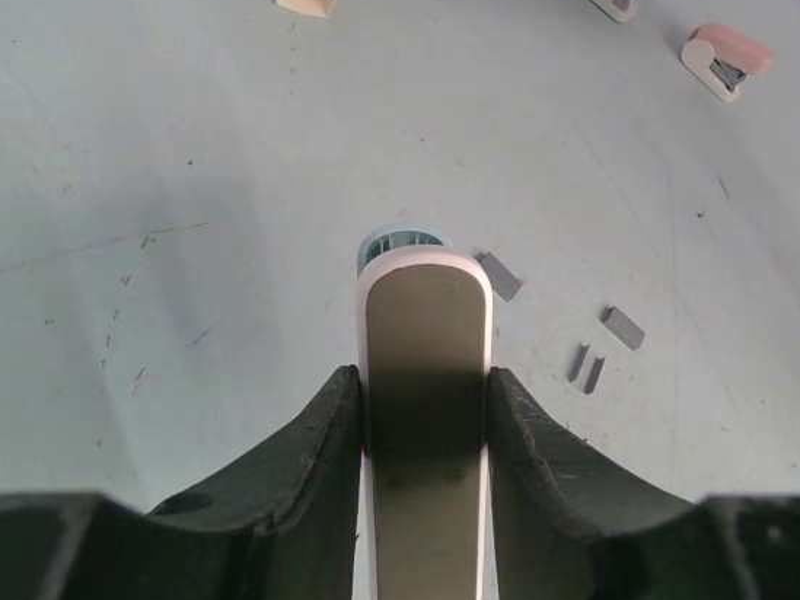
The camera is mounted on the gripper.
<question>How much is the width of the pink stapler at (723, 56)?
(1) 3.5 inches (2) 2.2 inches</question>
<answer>(2)</answer>
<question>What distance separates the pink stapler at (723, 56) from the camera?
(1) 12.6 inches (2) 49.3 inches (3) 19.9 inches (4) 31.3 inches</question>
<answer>(3)</answer>
